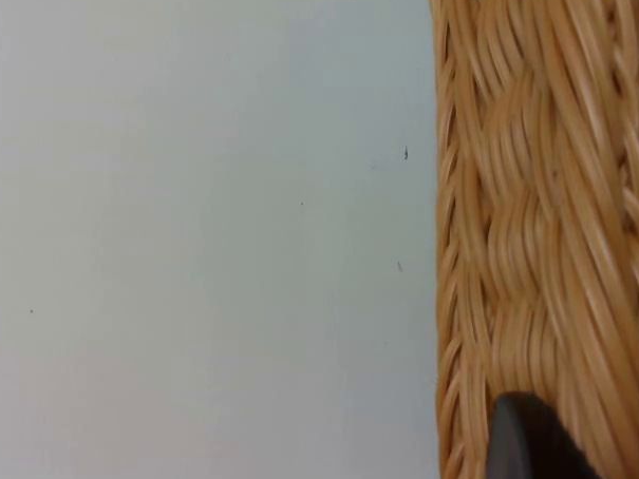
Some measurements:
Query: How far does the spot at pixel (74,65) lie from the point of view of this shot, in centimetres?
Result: 26.1
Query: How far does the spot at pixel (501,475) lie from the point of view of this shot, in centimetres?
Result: 10.5
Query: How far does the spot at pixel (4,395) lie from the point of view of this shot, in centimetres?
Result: 22.6
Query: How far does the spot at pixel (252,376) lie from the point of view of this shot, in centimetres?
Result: 27.0
